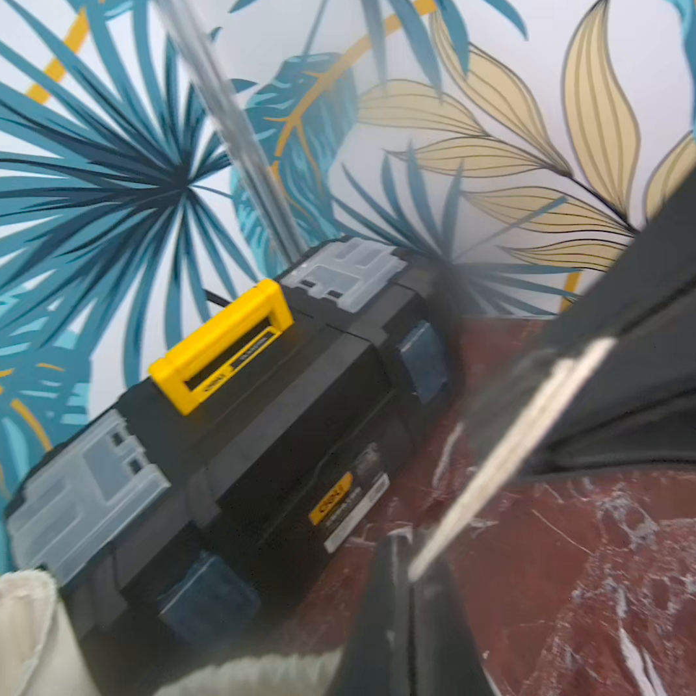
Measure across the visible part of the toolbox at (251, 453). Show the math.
True size: about 23.3 cm
Edge pixels: (168, 352), (332, 553)
Size in the image = sqrt((332 - 168)^2 + (553 - 352)^2) = 259 px
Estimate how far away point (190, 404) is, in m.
0.373
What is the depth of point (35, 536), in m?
0.316
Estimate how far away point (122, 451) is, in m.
0.356
